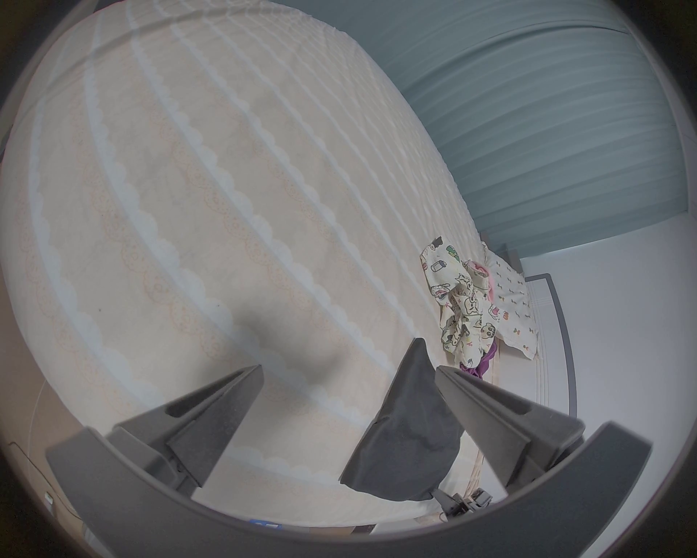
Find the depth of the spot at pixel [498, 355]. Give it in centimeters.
86.1 cm
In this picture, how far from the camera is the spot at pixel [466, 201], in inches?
50.8 in
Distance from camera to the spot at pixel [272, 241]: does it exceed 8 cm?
yes
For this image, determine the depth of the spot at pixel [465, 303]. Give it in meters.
0.340 m
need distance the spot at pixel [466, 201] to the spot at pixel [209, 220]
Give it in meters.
1.675 m
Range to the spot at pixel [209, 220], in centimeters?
12.5 cm
